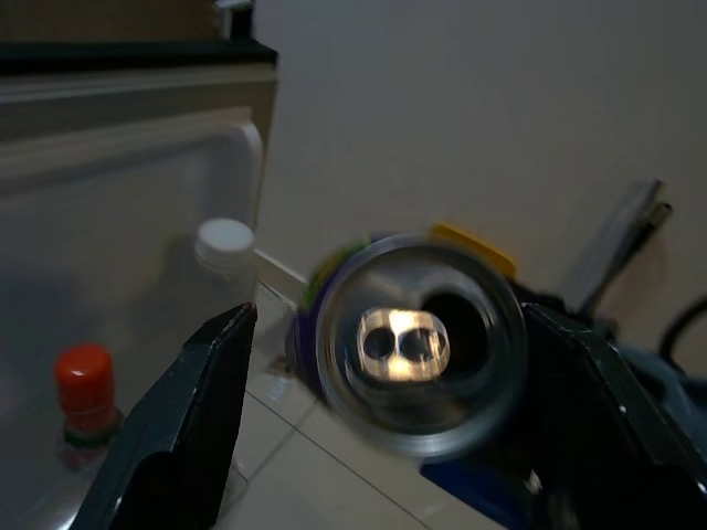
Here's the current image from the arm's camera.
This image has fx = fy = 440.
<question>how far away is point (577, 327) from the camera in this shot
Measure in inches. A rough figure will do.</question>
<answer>4 inches.</answer>
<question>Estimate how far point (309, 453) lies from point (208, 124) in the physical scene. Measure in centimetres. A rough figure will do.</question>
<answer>80 centimetres.</answer>
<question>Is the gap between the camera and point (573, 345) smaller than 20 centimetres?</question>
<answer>Yes.</answer>
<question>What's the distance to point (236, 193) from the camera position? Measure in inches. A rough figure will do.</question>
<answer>13 inches.</answer>
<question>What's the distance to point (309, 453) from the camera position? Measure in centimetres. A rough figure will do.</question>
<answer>92 centimetres.</answer>
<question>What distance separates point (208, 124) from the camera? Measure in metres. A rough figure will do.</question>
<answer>0.28 metres.</answer>
